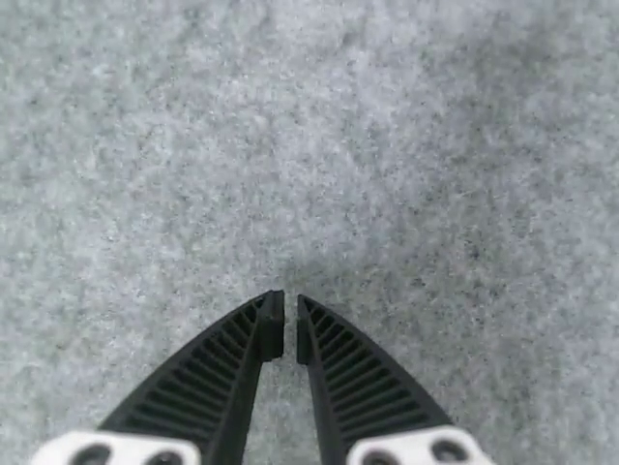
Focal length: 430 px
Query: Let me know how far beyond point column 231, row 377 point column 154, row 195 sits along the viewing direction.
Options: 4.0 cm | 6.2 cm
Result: 4.0 cm
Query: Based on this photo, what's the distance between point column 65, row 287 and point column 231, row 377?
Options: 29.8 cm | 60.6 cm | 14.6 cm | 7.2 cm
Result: 7.2 cm
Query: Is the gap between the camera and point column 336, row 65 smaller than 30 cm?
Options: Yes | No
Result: Yes
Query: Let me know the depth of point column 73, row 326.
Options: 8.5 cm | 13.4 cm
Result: 13.4 cm
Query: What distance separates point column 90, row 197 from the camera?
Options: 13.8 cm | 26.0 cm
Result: 13.8 cm
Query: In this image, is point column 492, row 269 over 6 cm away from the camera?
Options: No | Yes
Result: Yes
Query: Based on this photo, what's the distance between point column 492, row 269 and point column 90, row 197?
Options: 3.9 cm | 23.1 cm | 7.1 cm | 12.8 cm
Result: 12.8 cm
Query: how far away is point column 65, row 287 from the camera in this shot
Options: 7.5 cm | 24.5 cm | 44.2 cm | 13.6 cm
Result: 13.6 cm
